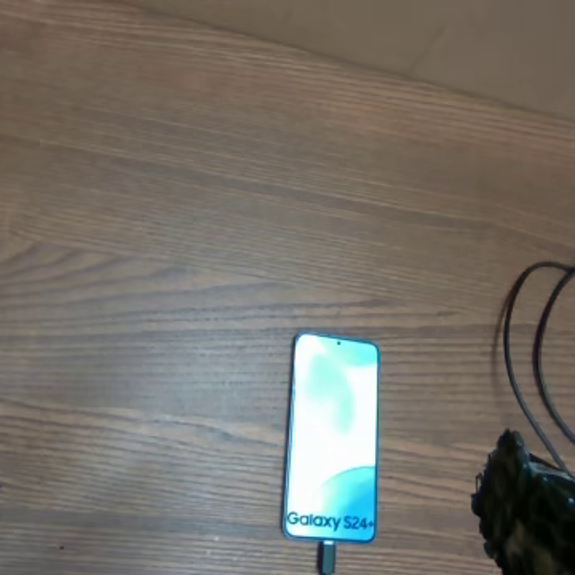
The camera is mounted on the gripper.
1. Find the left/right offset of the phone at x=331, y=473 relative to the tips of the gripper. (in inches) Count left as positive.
-2.7
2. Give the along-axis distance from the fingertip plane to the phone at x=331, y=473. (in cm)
23.2
